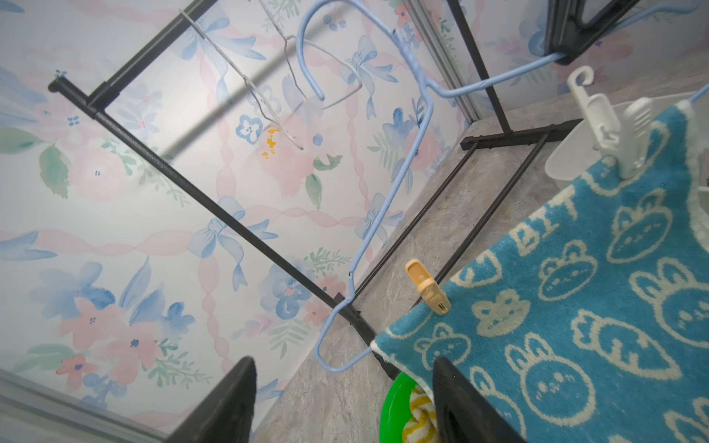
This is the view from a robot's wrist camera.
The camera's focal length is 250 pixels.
> How far is it from the fingertips to the tan clothespin at (428, 287)?
a. 0.05 m
b. 0.10 m
c. 0.18 m
d. 0.03 m
b
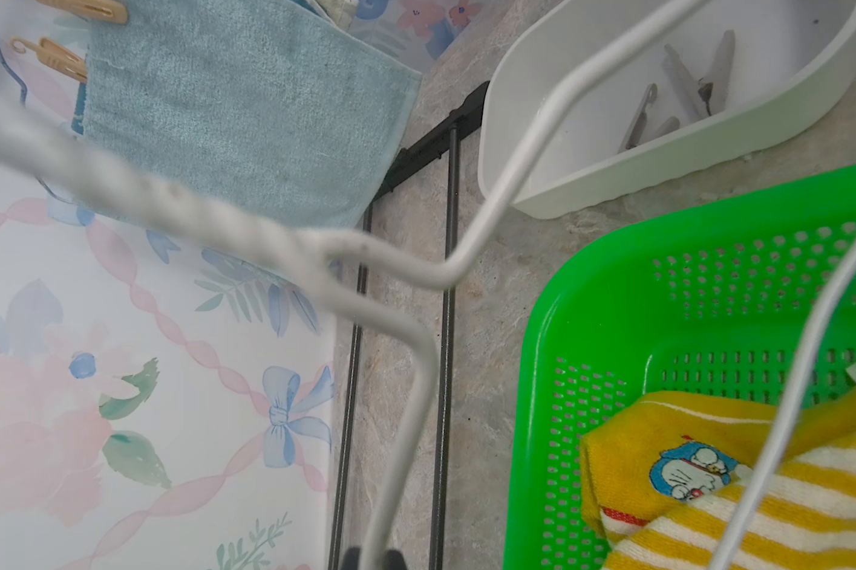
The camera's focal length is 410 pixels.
> How far is it from the fingertips to the white bin at (630, 179)?
a. 0.75 m
b. 0.49 m
c. 0.32 m
d. 1.15 m
c
